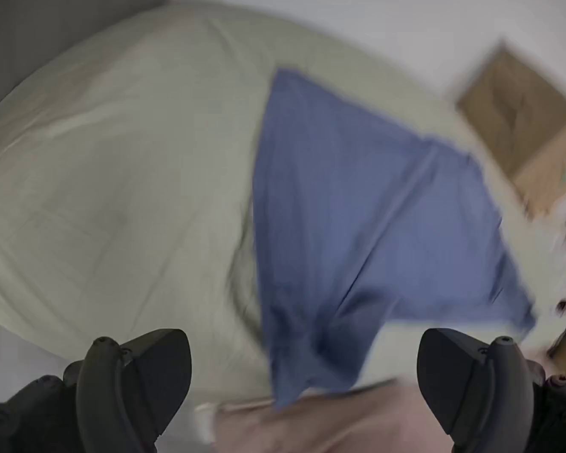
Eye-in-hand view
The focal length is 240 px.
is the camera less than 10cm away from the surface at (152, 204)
no
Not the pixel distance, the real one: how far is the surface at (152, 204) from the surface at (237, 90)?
Close to 23.5cm.
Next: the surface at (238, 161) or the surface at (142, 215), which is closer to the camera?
It's the surface at (142, 215).
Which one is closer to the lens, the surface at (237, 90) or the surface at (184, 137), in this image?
The surface at (184, 137) is in front.
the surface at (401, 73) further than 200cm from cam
no
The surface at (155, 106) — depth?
27.0cm.
